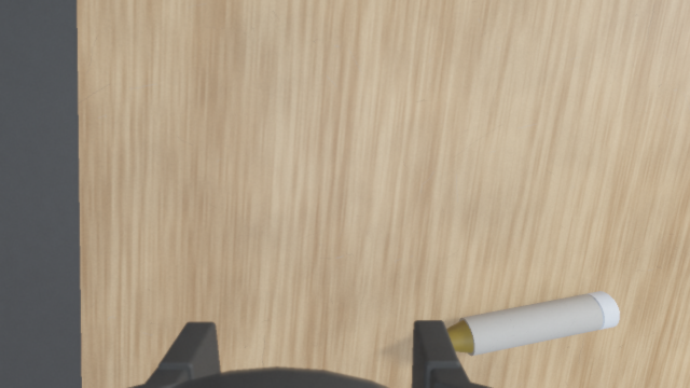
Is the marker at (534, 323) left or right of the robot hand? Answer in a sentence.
In this image, the marker at (534, 323) sits on the gripper's right.

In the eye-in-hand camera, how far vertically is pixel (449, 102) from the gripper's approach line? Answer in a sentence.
In the end effector frame, the vertical misalignment between the approach axis and pixel (449, 102) is 6.3 cm up.

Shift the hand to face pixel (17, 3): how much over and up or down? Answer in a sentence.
Before approaching pixel (17, 3), the arm must first move 10.6 cm left and 9.8 cm up.

